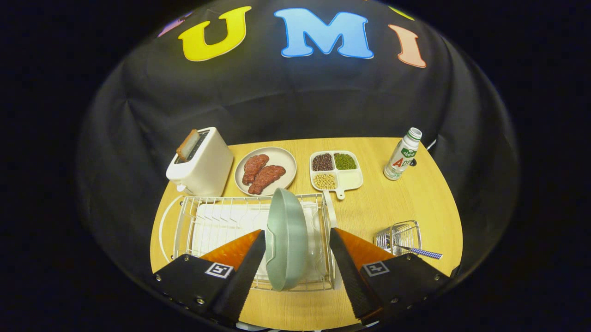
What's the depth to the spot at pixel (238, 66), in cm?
It's roughly 34.2 centimeters from the lens.
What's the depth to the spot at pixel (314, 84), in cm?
Its depth is about 43.7 centimeters.
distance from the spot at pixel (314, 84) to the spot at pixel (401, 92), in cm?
approx 37.1 centimeters
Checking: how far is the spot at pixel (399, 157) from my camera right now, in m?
0.340 meters.
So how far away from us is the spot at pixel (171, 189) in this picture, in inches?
I'd estimate 17.1 inches.
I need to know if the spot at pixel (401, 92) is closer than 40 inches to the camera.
yep
